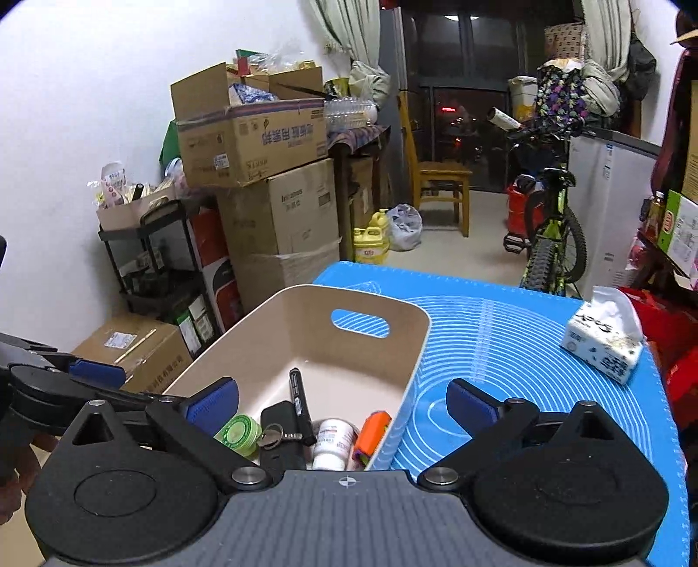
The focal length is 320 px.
**Which is nearer in depth, pixel (157,358) or pixel (220,393)? Reply in plain English.**
Of pixel (157,358) and pixel (220,393), nearest the camera position is pixel (220,393).

**Which would the camera see as farther away: pixel (321,415) or pixel (133,324)? Reply in plain English.**
Seen from the camera, of pixel (321,415) and pixel (133,324) the further one is pixel (133,324).

**Find the depth of pixel (452,215). Reply in plain English.**
The scene depth at pixel (452,215) is 236.5 cm.

**Range to pixel (477,177)? Reply in plain English.**
In camera coordinates, pixel (477,177) has a depth of 290.1 cm.

**how far away is pixel (265,90) from the camera in this shot
Reply in plain English.**
Pixel (265,90) is at a depth of 104.6 cm.

**Find the real distance, not the image one, between pixel (477,177) and pixel (452,215). Reply in plain English.**
Pixel (452,215) lies at a distance from pixel (477,177) of about 93.1 cm.

**What is the Euclidean distance between pixel (265,90) and pixel (133,324)? Reply in plain English.**
The distance from pixel (265,90) to pixel (133,324) is 102.7 cm.

